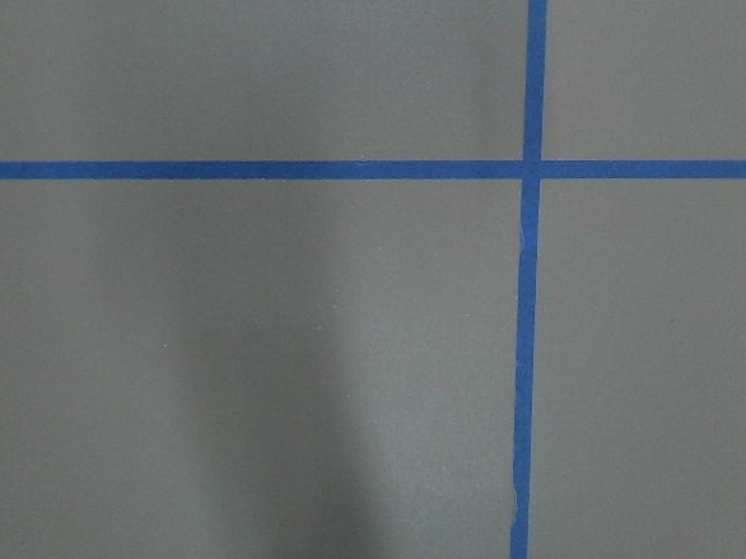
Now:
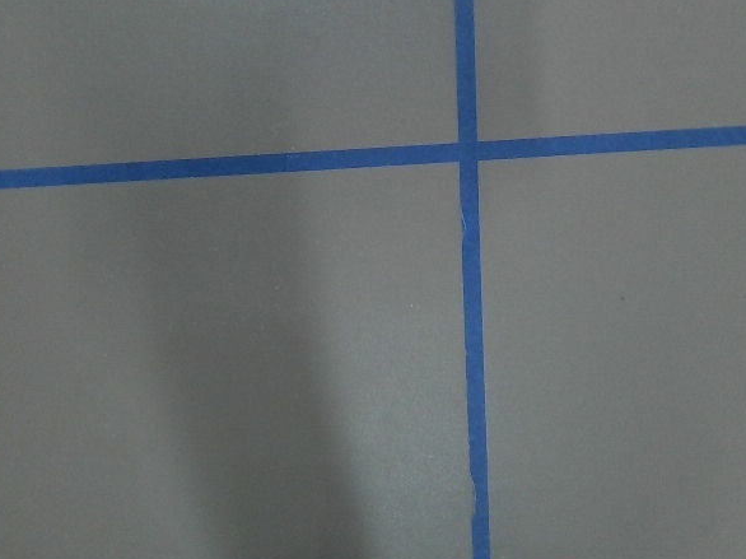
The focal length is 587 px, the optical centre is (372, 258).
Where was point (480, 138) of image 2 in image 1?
[544, 157]
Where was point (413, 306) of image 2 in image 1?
[467, 315]
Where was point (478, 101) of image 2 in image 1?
[543, 122]
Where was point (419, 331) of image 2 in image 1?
[471, 341]
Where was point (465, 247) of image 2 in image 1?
[521, 262]
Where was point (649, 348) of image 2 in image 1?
[695, 371]
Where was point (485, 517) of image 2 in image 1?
[523, 527]
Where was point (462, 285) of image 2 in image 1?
[516, 299]
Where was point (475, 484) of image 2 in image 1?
[516, 493]
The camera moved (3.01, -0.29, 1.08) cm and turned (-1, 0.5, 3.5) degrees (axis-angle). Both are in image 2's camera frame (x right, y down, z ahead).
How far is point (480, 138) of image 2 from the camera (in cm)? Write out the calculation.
Same point in image 1: (544, 157)
Lens distortion: small
Without the rotation = (544, 157) rotated by (1, -0.5, -3.5) degrees = (532, 137)
Shift in x = 532 - 480 = 52 px
Pixels from centre = 532 - 372 = 160 px
Depth = (focal length · move right - pixels from centre · move ahead) / shift = (587 · 3.01 - 160 · 1.08) / 52 = (1766.87 - 172.8) / 52 = 1594.07 / 52 = 30.7 cm
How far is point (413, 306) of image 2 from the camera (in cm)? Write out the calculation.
Same point in image 1: (467, 315)
Lens distortion: small
Without the rotation = (467, 315) rotated by (1, -0.5, -3.5) degrees = (465, 299)
Shift in x = 465 - 413 = 52 px
Pixels from centre = 465 - 372 = 93 px
Depth = (focal length · move right - pixels from centre · move ahead) / shift = (587 · 3.01 - 93 · 1.08) / 52 = (1766.87 - 100.44) / 52 = 1666.43 / 52 = 32.0 cm
